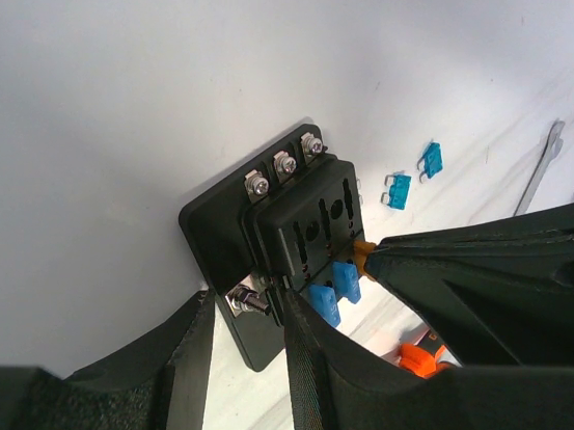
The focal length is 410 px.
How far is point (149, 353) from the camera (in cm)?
8.7
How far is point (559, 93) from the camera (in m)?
0.374
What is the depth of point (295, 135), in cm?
15.0
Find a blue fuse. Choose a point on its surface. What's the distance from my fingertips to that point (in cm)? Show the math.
Where the fingertips would meet: pixel (230, 295), depth ≈ 15.0 cm
Blue fuse: pixel (346, 274), depth ≈ 15.6 cm
Ahead = object depth - fingertip depth = 15.6 - 15.0 = 0.6 cm
Right of the fingertips ≈ 4.4 cm
Down from the fingertips ≈ -0.7 cm
Distance = √(ahead² + right² + down²) = √(0.6² + 4.4² + (-0.7)²) = 4.5 cm
